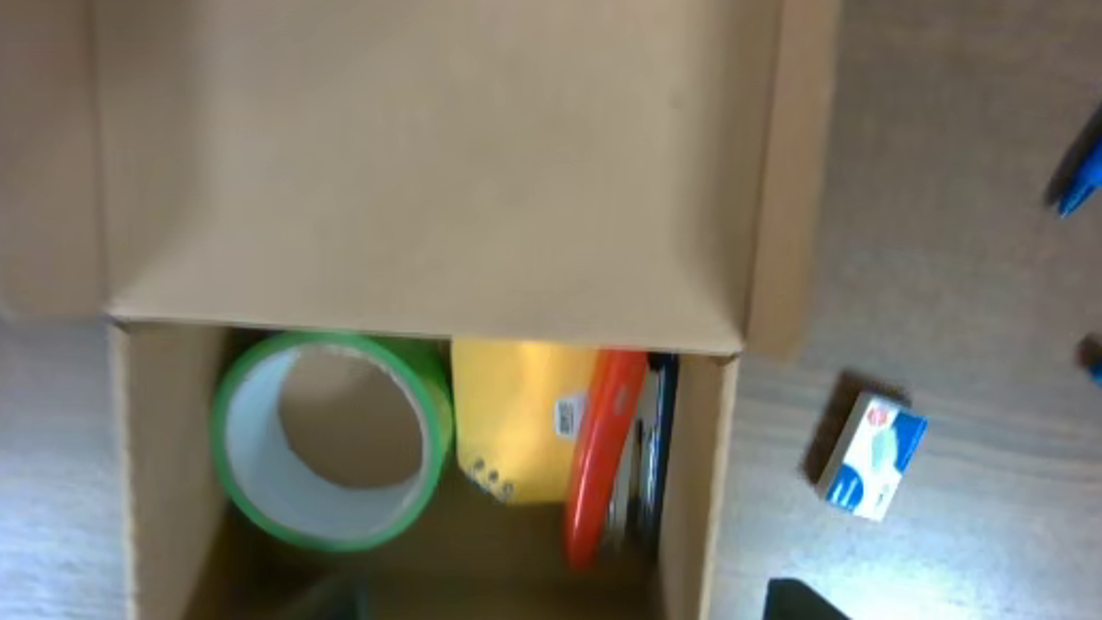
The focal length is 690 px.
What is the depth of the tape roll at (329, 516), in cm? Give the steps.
Real size ~ 9.1 cm
Opposite edges: (212, 442), (450, 442)
Size in the image = 450 - 212 = 238 px
Distance = focal length * real size / size in the image = 690 * 9.1 / 238 = 26.4 cm
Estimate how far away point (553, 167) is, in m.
0.202
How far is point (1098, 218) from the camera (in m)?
0.303
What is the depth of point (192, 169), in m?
0.200
